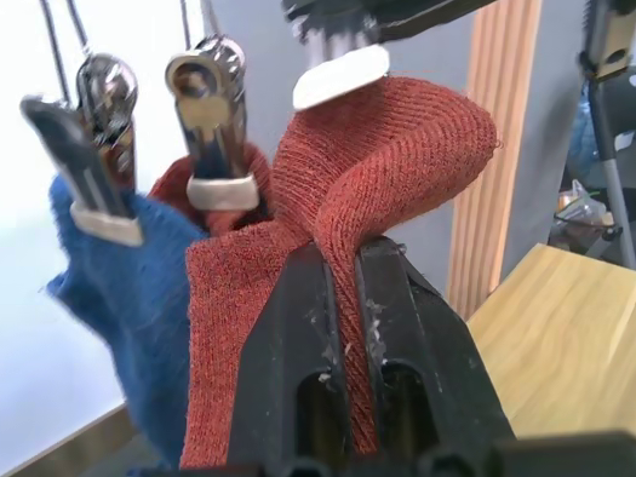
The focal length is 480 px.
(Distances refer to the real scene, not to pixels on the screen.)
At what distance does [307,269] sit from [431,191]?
0.100ft

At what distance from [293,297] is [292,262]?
0.01 metres

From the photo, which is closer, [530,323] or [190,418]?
[190,418]

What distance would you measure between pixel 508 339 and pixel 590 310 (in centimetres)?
8.7

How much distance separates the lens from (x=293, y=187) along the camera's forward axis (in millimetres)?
113

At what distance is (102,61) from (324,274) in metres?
0.08

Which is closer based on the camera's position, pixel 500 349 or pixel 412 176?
pixel 412 176

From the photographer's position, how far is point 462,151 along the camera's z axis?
9.7cm

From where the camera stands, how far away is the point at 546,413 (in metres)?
0.31

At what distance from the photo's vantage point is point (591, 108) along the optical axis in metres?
0.84

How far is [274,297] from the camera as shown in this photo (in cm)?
7.9

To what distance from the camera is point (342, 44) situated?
4.16 inches

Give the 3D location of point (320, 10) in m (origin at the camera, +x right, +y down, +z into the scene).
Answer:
(0.001, -0.051, 0.105)

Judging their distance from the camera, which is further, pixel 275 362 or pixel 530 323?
pixel 530 323

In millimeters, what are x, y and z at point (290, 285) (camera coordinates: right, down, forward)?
(-5, 8, 81)

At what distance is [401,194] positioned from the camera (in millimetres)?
94

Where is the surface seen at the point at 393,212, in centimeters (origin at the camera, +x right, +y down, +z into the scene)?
(1.5, -0.5, 9.3)

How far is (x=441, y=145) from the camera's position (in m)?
0.10

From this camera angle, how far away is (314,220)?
10.9 cm

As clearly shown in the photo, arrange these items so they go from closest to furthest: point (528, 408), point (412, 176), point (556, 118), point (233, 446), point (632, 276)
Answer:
point (233, 446) → point (412, 176) → point (528, 408) → point (632, 276) → point (556, 118)

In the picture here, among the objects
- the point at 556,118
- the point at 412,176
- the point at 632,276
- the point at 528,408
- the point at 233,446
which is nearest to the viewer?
the point at 233,446

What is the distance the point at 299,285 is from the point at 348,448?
2.7 cm

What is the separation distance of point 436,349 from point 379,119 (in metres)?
0.06
